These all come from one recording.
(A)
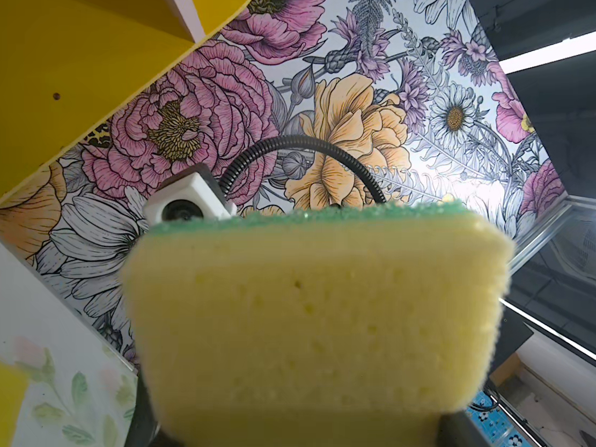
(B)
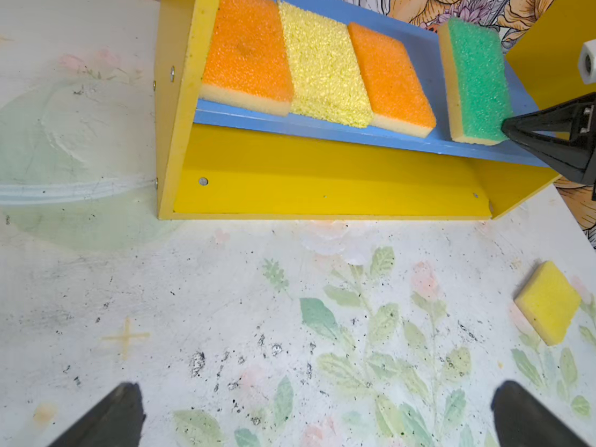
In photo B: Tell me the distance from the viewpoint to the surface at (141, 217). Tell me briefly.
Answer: Its depth is about 35.2 centimetres.
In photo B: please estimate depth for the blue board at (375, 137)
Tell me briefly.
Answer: 31.6 centimetres or so.
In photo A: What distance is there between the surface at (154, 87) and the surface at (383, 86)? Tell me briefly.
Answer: About 44.2 centimetres, straight-line.
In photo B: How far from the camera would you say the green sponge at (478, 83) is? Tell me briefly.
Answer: The depth is 34.0 centimetres.
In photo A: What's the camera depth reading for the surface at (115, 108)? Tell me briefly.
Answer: Around 34.5 centimetres.
